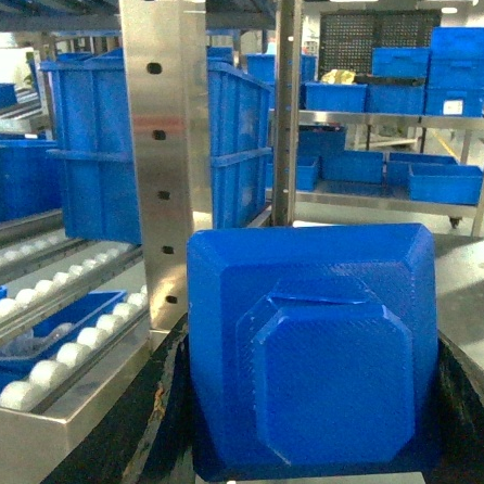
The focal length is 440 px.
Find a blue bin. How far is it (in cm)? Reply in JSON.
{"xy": [311, 318], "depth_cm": 6.7}
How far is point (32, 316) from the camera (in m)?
0.57
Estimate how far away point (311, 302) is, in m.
0.07
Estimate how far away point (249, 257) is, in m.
0.07
